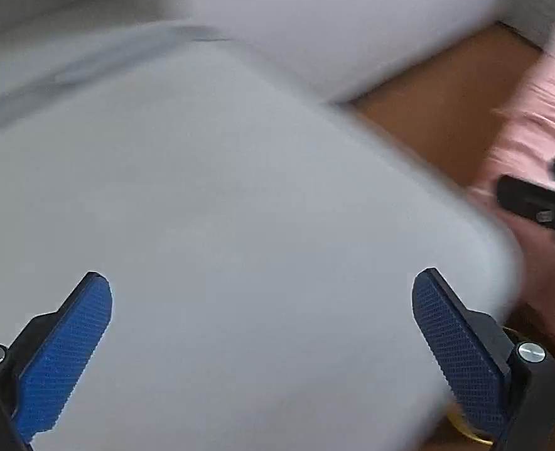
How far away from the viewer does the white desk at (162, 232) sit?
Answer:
234 millimeters
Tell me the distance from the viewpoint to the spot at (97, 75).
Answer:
320 millimeters
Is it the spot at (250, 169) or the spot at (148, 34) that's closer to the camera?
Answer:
The spot at (250, 169)
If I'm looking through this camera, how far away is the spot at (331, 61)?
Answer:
1071 millimeters
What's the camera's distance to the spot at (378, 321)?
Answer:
217 millimeters
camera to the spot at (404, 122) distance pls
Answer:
1386 millimeters
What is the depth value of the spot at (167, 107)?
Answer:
303 millimeters
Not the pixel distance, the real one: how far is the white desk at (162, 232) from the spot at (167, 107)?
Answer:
125 millimeters
